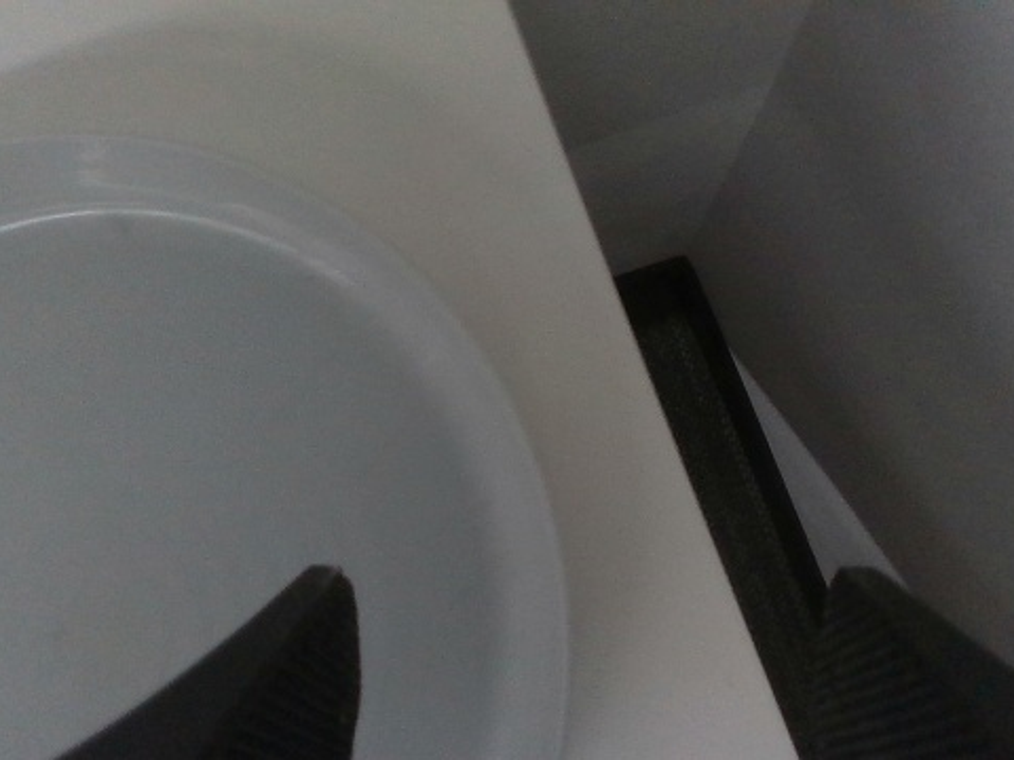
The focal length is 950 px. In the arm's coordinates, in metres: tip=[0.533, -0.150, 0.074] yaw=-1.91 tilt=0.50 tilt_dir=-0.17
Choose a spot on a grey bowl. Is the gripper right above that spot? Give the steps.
Grey bowl: at (113, 465)
Spot straight below the gripper: (605, 584)
Offset right in the picture ≈ -0.102 m
Offset up in the picture ≈ 0.024 m
Picture right, in the arm's axes = (cos(yaw), sin(yaw)) = (cos(-1.91), sin(-1.91)) = (-0.333, -0.943)
Picture up, in the arm's axes = (-sin(yaw), cos(yaw)) = (0.943, -0.333)
Move = offset right × picture right + offset up × picture up = -0.102 × (-0.333, -0.943) + 0.024 × (0.943, -0.333) = (0.057, 0.088) m
Goal = tip + move = (0.533, -0.150) + (0.057, 0.088) = (0.590, -0.062) m
Distance to move = √(0.057² + 0.088²) = 0.105 m
Lined up (within 0.02 m)? 0.105 ≥ 0.02, so no
